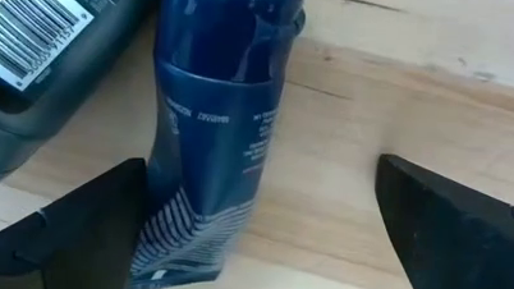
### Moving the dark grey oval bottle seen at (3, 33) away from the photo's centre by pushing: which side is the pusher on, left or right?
right

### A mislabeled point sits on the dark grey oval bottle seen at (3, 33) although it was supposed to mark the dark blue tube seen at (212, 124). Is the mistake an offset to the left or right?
left

